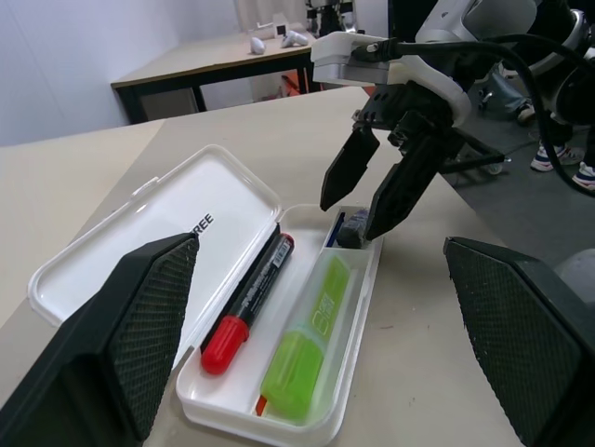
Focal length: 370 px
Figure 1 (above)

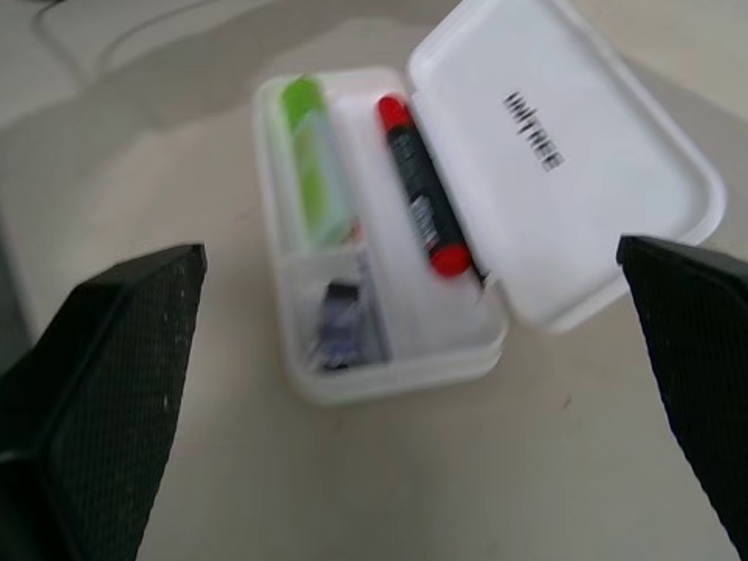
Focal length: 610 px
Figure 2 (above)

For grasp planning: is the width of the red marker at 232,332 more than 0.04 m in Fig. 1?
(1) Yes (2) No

2

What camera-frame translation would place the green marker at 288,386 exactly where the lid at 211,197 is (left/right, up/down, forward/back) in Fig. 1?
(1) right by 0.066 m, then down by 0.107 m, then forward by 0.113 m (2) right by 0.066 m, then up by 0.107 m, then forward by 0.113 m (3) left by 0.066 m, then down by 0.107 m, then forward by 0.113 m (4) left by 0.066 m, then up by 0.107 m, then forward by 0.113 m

4

